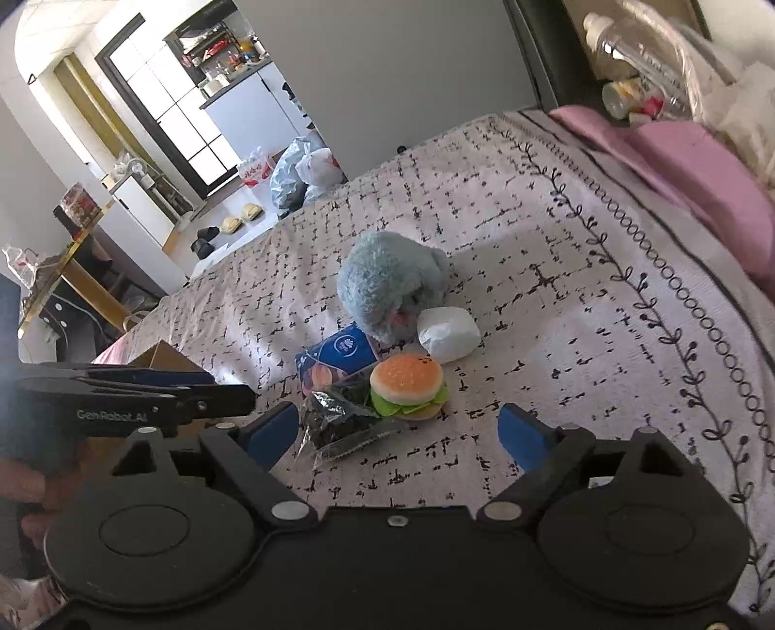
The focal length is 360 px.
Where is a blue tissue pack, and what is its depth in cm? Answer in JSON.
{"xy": [345, 353], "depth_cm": 30.5}
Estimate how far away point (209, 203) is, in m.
2.827
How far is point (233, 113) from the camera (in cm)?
211.7
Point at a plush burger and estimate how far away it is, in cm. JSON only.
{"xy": [407, 384], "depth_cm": 24.1}
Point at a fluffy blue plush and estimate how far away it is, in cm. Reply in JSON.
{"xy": [391, 276], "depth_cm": 27.1}
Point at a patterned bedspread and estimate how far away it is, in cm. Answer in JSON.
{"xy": [617, 318], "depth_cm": 22.4}
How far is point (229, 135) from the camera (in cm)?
223.8
